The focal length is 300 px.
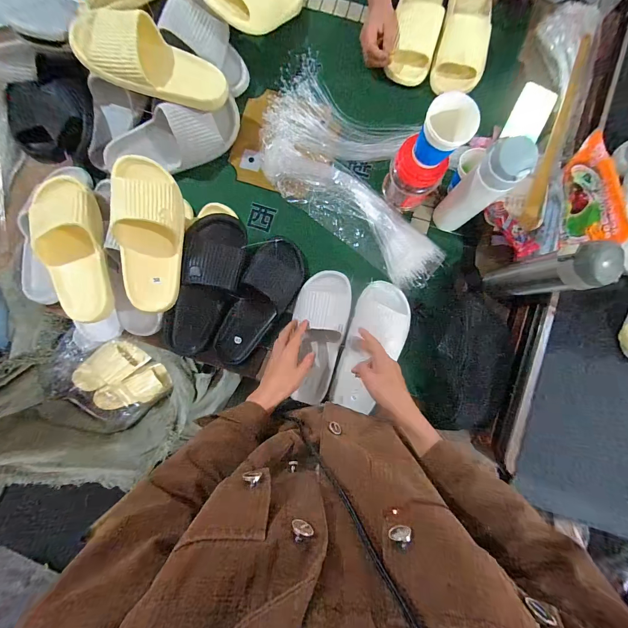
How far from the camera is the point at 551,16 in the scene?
0.658 meters

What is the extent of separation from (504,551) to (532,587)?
29mm

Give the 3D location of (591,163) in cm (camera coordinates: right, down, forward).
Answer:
(41.5, -22.5, 45.2)

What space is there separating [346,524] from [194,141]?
690mm

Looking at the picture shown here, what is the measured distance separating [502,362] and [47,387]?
3.863ft

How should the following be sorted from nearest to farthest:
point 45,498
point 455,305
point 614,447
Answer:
point 455,305 → point 45,498 → point 614,447

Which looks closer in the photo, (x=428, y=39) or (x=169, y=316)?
(x=169, y=316)

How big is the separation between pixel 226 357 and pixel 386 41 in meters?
0.738

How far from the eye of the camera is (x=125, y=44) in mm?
507

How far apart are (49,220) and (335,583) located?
2.031 ft

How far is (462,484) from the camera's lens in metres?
0.340

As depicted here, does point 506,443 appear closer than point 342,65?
Yes

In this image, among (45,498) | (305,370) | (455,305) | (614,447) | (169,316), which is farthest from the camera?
(614,447)

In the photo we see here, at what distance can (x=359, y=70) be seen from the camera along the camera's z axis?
67.1 centimetres

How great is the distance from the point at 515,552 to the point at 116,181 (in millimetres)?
681

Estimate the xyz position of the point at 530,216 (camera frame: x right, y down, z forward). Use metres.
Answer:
(0.405, -0.181, 0.563)

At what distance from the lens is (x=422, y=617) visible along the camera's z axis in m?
0.168

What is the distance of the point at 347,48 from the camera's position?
67.4 centimetres

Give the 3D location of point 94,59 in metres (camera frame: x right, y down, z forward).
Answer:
(-0.396, -0.459, 0.533)

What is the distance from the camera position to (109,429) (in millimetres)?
888

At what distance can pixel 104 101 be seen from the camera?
61.2cm

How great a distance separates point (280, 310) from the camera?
0.604 m

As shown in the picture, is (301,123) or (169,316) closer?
(169,316)
